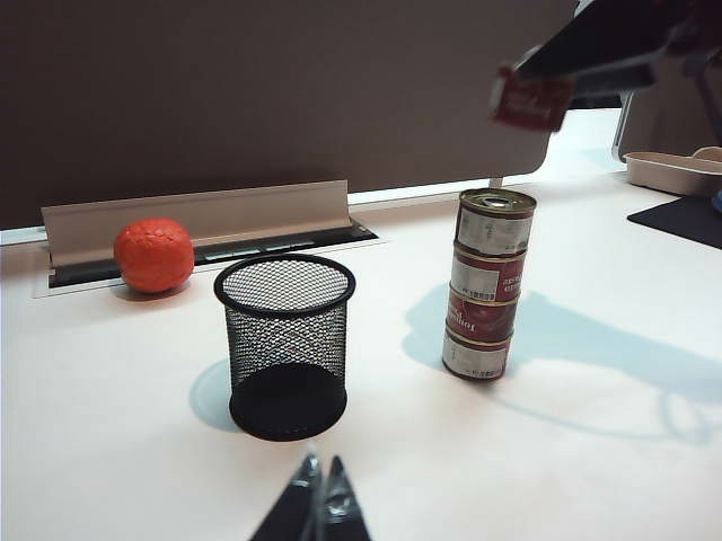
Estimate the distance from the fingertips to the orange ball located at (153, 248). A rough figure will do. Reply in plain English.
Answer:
The gap between the jaw tips and the orange ball located at (153, 248) is about 17 inches.
